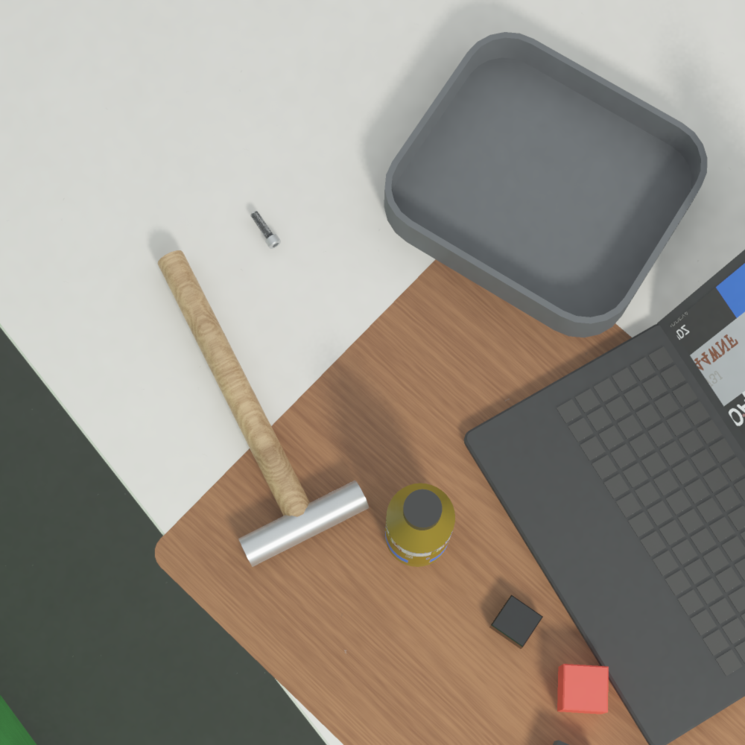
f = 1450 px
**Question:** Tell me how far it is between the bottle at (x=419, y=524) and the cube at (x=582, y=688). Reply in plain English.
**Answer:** roughly 199 millimetres

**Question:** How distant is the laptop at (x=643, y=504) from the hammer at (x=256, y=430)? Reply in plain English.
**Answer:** Around 335 millimetres, point to point.

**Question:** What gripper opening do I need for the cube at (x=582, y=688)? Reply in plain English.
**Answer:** Probably around 39 millimetres.

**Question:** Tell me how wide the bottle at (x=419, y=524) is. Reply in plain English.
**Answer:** My estimate is 53 millimetres.

